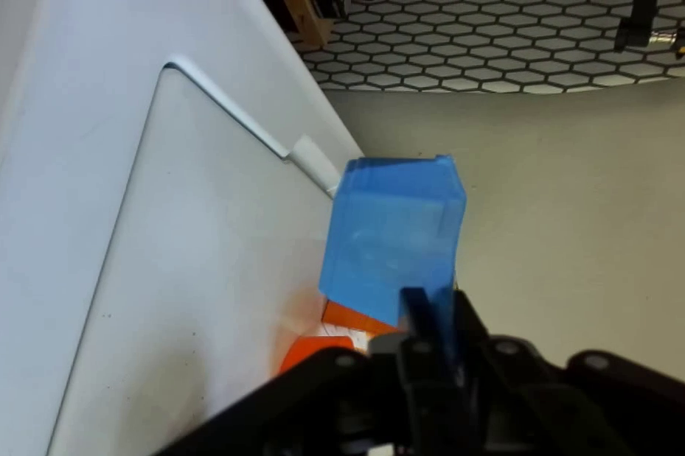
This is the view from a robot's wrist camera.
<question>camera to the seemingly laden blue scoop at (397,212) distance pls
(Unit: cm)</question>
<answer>About 18 cm.</answer>
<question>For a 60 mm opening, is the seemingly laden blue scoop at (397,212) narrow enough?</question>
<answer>Yes.</answer>
